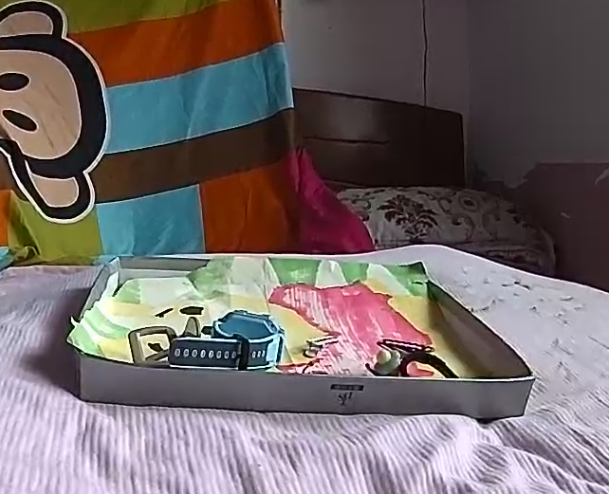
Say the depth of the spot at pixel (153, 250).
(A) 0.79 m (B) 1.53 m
B
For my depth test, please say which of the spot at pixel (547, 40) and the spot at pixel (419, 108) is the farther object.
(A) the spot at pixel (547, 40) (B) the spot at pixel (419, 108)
B
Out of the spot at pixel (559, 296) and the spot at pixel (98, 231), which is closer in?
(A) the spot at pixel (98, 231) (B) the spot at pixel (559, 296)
B
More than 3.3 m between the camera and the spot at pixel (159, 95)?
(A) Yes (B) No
B
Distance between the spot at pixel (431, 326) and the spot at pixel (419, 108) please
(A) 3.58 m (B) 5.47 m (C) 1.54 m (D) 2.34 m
C
